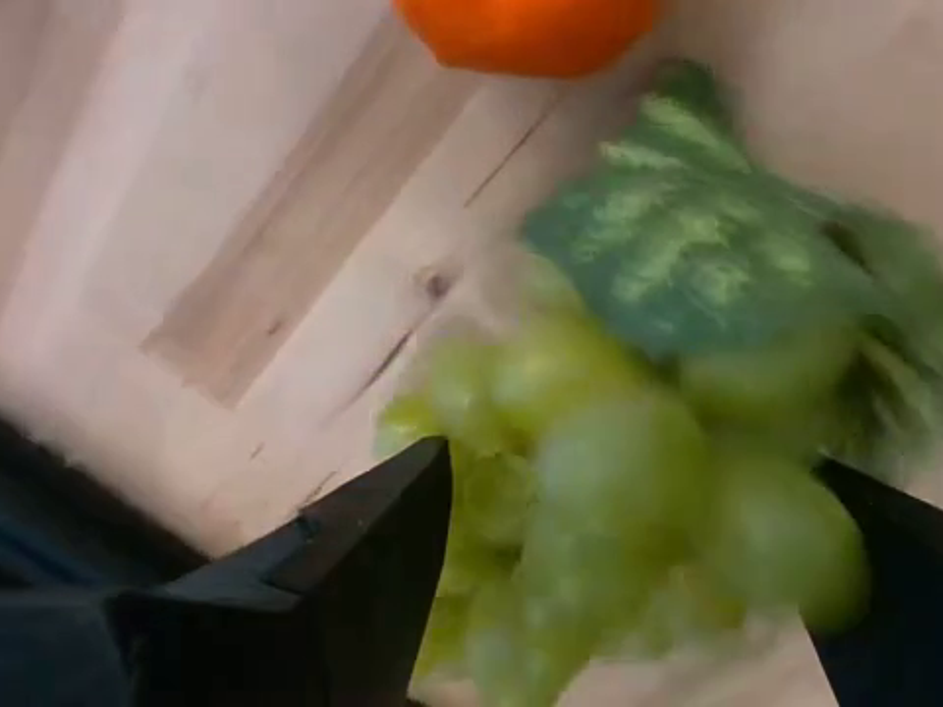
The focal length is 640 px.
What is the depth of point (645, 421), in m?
0.077
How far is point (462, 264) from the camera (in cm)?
12.9
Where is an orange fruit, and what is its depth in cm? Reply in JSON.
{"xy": [525, 30], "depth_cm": 8.2}
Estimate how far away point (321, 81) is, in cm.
11.6
